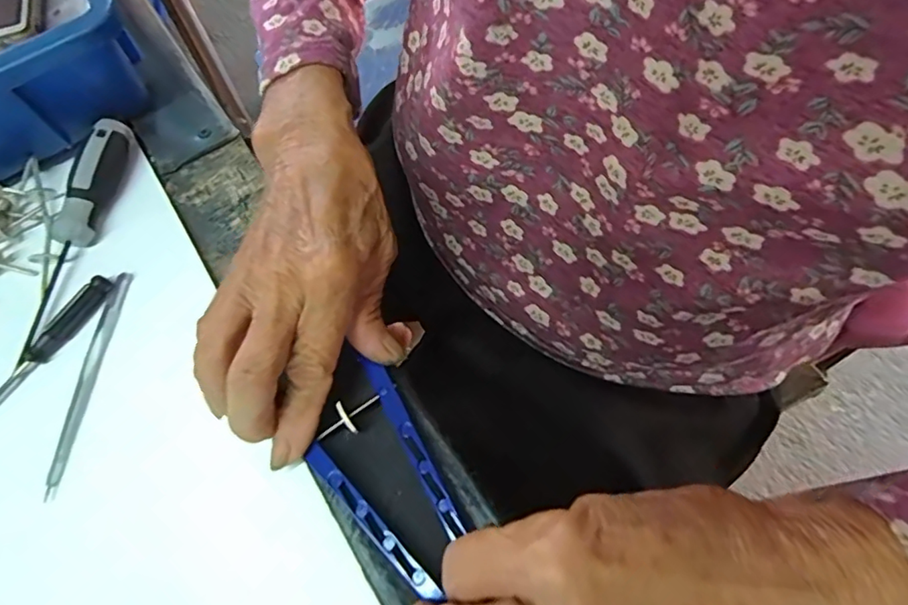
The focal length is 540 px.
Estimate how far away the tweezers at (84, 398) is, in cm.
26.5
